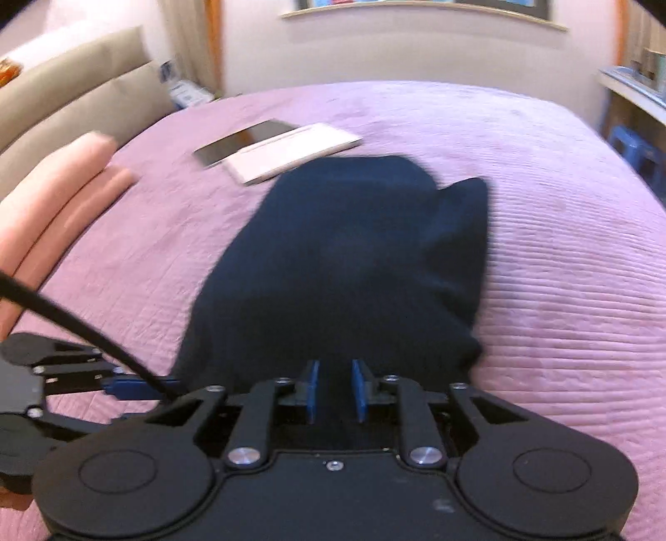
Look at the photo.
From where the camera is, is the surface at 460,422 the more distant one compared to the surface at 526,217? no
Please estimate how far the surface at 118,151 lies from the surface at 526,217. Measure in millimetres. 1495 mm
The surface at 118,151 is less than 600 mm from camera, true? no
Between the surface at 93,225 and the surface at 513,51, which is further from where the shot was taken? the surface at 513,51
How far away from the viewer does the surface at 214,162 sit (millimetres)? 612 mm
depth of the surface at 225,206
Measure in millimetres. 461 mm
